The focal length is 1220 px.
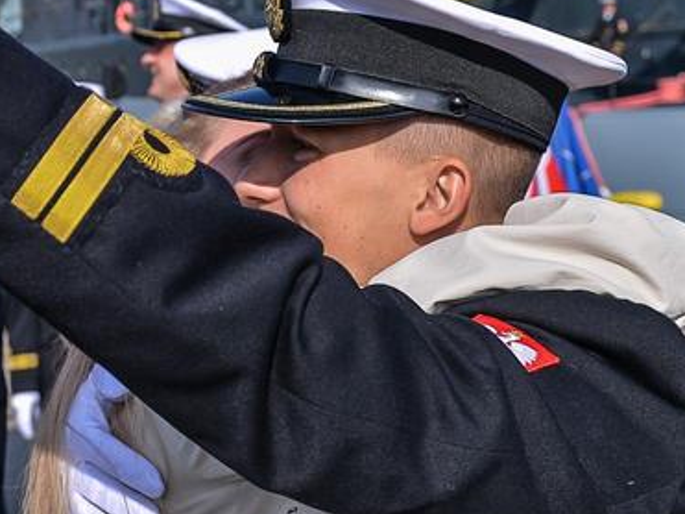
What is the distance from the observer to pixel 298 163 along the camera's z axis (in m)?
1.40

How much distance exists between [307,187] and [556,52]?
0.31 metres

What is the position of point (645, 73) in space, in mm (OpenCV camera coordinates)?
(3681, -2269, 15238)

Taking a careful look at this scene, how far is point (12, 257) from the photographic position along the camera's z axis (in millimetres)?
890

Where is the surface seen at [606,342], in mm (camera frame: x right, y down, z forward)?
(234, 74, 1141)

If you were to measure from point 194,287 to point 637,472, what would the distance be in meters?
0.45

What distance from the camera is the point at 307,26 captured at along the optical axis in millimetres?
1325

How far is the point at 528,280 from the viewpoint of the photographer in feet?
3.86

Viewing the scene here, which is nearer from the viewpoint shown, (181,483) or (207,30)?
(181,483)

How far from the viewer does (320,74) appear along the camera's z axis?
1.30m

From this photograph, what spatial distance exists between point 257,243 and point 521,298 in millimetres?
336

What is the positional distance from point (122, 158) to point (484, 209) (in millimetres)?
552

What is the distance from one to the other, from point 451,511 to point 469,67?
1.69ft

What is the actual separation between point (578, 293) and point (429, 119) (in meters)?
0.26

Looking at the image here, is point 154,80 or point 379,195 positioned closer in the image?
point 379,195

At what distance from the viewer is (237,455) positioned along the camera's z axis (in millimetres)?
945

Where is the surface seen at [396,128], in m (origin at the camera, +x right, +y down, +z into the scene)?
(0.06, -0.14, 1.31)

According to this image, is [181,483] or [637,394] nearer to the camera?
[637,394]

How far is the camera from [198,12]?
197 inches

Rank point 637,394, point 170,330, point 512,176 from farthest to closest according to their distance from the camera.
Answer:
point 512,176
point 637,394
point 170,330

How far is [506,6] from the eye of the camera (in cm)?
1625

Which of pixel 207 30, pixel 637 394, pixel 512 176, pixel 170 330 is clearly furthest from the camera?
pixel 207 30

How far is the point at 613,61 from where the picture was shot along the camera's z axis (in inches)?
57.4
